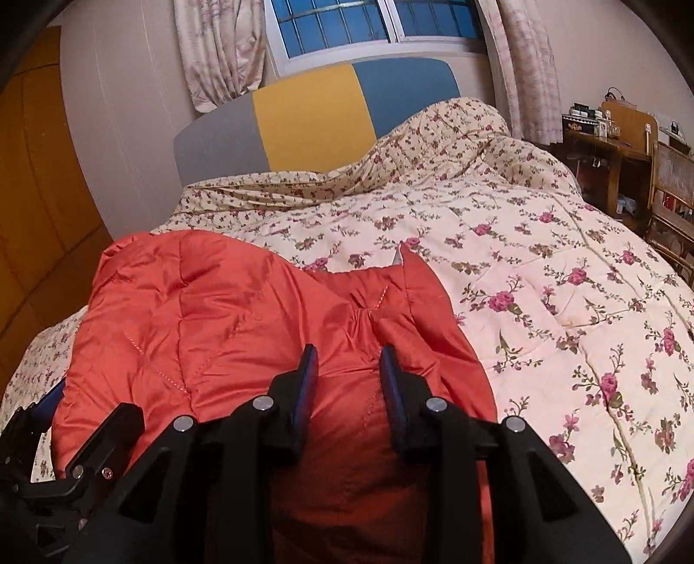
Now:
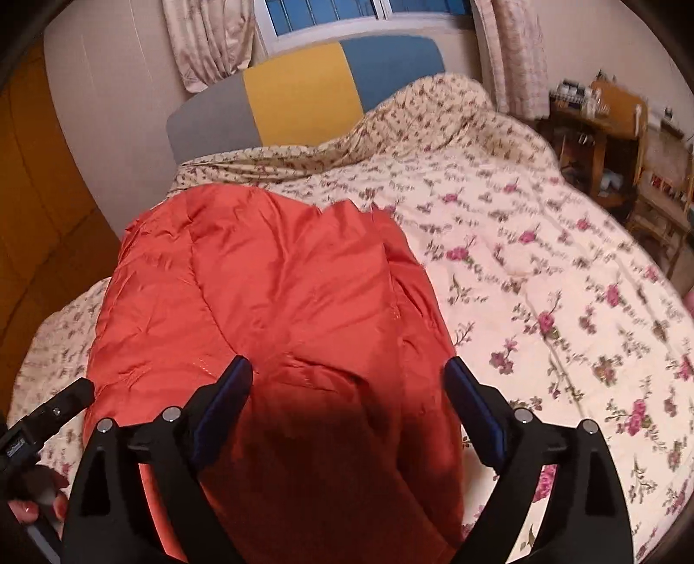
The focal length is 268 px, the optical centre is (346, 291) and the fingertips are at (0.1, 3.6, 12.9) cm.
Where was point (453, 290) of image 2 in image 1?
[500, 352]
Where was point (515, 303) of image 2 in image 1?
[574, 366]
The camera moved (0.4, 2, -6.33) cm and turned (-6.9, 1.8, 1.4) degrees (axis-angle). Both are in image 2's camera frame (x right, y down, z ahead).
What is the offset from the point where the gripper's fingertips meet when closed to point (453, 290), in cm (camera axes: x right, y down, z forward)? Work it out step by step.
Same point in image 1: (500, 352)
Lens distortion: too large to triangulate
Depth by eye ≈ 22.3 cm
Right of the camera ≈ 9.4 cm
Down from the camera ≈ 0.0 cm
From the fingertips = (right, down, depth) - fingertips = (9.4, 0.0, 22.3) - (0.1, 3.6, 12.9) = (9.3, -3.6, 9.4) cm
Between the fingers? no
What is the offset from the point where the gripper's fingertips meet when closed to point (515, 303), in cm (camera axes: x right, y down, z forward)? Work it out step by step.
Same point in image 1: (574, 366)
Lens distortion: too large to triangulate
Depth by eye ≈ 19.6 cm
Right of the camera ≈ 14.4 cm
Down from the camera ≈ 1.1 cm
From the fingertips = (right, down, depth) - fingertips = (14.4, 1.1, 19.6) - (0.1, 3.6, 12.9) = (14.3, -2.5, 6.7) cm
Between the fingers? no
